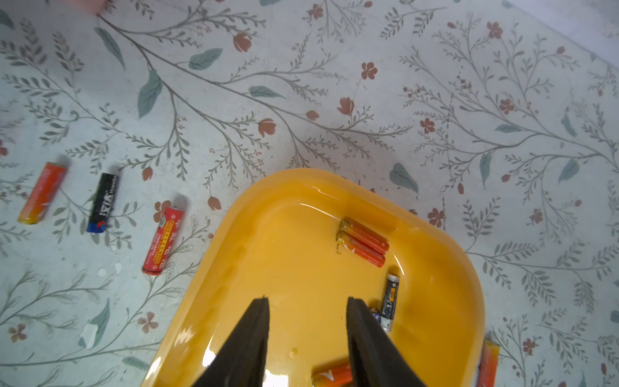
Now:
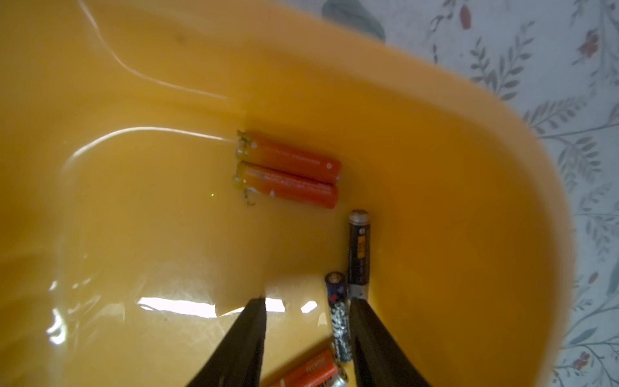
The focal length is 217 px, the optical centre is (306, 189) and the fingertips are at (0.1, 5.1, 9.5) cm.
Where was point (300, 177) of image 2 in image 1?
[367, 246]
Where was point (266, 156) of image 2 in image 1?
[355, 231]
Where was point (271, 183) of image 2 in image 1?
[354, 245]
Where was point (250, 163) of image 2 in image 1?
[346, 232]
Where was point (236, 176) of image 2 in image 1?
[338, 237]
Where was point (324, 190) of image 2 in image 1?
[378, 256]
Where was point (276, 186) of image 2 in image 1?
[356, 247]
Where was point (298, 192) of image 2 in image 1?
[365, 253]
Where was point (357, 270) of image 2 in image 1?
[388, 308]
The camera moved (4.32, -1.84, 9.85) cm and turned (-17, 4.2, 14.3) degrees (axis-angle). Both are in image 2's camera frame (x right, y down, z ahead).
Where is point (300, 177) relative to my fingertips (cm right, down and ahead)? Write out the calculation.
Same point in image 1: (367, 246)
Lens distortion: small
With the camera's turn undone = (367, 246) rotated by (17, -4.2, -14.3) degrees = (353, 166)
Shift in x = 353 - 300 = 53 px
Pixels from centre = 353 - 306 = 47 px
Depth = (focal length · move right - pixels from centre · move ahead) / shift = (217 · 4.32 - 47 · 9.85) / 53 = (937.44 - 462.95) / 53 = 474.49 / 53 = 9.0 cm
Right of the camera = (x - centre x) · depth / focal length = (300 - 306) · 9.0 / 217 = -0.2 cm
Down from the camera = (y - centre y) · depth / focal length = (177 - 189) · 9.0 / 217 = -0.5 cm
Offset = (right, down, depth) - fingertips = (-0.2, -0.5, 9.0) - (0.1, 5.1, 9.5) = (-0.3, -5.6, -0.5) cm
Is that point where the fingertips would close? no
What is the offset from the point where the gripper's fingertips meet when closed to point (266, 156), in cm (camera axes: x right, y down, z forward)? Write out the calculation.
Same point in image 1: (355, 231)
Lens distortion: small
With the camera's turn undone = (355, 231) rotated by (17, -4.2, -14.3) degrees = (339, 155)
Shift in x = 339 - 266 = 73 px
Pixels from centre = 339 - 306 = 33 px
Depth = (focal length · move right - pixels from centre · move ahead) / shift = (217 · 4.32 - 33 · 9.85) / 73 = (937.44 - 325.05) / 73 = 612.39 / 73 = 8.4 cm
Right of the camera = (x - centre x) · depth / focal length = (266 - 306) · 8.4 / 217 = -1.5 cm
Down from the camera = (y - centre y) · depth / focal length = (156 - 189) · 8.4 / 217 = -1.3 cm
Offset = (right, down, depth) - fingertips = (-1.5, -1.3, 8.4) - (0.1, 5.1, 9.5) = (-1.6, -6.4, -1.1) cm
Is that point where the fingertips would close? no
